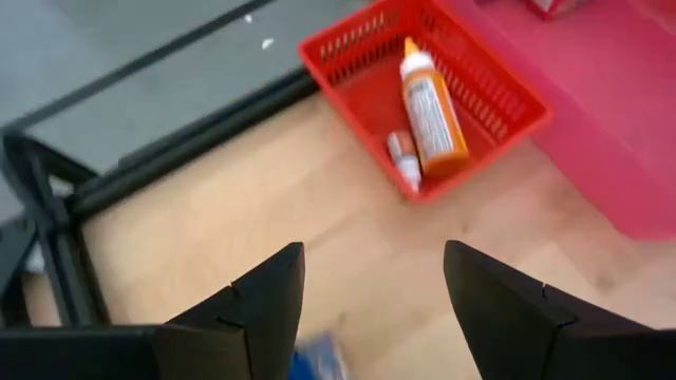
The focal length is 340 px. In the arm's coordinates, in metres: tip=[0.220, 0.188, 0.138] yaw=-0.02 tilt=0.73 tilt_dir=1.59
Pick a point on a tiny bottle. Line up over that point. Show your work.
Tiny bottle: pixel (399, 140)
Where the gripper would land: (362, 295)
Gap right in the image ~ 0.030 m
Gap up in the image ~ 0.111 m
Image right, in the arm's axes = (cos(yaw), sin(yaw)) = (cos(-0.02), sin(-0.02)) = (1.000, -0.020)
Image up, in the arm's axes = (-sin(yaw), cos(yaw)) = (0.020, 1.000)
Move = gap right * image right + gap up * image up = 0.030 * (1.000, -0.020) + 0.111 * (0.020, 1.000) = (0.032, 0.110) m
Target = tip + move = (0.220, 0.188) + (0.032, 0.110) = (0.252, 0.298) m
Distance to move = sqrt(0.032**2 + 0.110**2) = 0.115 m
Lined up already (within 0.02 m)? 0.115 >= 0.02, so no
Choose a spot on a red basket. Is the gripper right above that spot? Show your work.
Red basket: pixel (353, 54)
Where the gripper would land: (362, 295)
Gap right in the image ~ -0.004 m
Gap up in the image ~ 0.190 m
Image right, in the arm's axes = (cos(yaw), sin(yaw)) = (cos(-0.02), sin(-0.02)) = (1.000, -0.020)
Image up, in the arm's axes = (-sin(yaw), cos(yaw)) = (0.020, 1.000)
Move = gap right * image right + gap up * image up = -0.004 * (1.000, -0.020) + 0.190 * (0.020, 1.000) = (0.000, 0.190) m
Target = tip + move = (0.220, 0.188) + (0.000, 0.190) = (0.220, 0.378) m
Distance to move = sqrt(0.000**2 + 0.190**2) = 0.190 m
Lined up (within 0.02 m)? 0.190 >= 0.02, so no
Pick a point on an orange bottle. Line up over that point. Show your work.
Orange bottle: pixel (437, 133)
Where the gripper would land: (362, 295)
Gap right in the image ~ 0.055 m
Gap up in the image ~ 0.106 m
Image right, in the arm's axes = (cos(yaw), sin(yaw)) = (cos(-0.02), sin(-0.02)) = (1.000, -0.020)
Image up, in the arm's axes = (-sin(yaw), cos(yaw)) = (0.020, 1.000)
Move = gap right * image right + gap up * image up = 0.055 * (1.000, -0.020) + 0.106 * (0.020, 1.000) = (0.057, 0.105) m
Target = tip + move = (0.220, 0.188) + (0.057, 0.105) = (0.277, 0.293) m
Distance to move = sqrt(0.057**2 + 0.105**2) = 0.119 m
Lined up already (within 0.02 m)? 0.119 >= 0.02, so no
